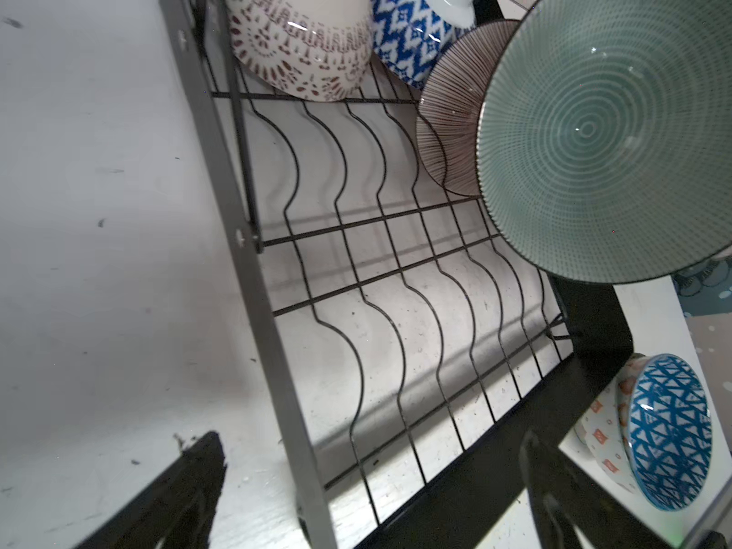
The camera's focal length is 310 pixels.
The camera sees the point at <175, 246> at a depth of seven inches.
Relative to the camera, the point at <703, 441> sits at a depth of eleven inches.
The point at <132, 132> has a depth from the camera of seven inches.
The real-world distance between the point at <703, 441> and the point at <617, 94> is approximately thirteen inches.
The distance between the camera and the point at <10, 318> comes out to six inches.
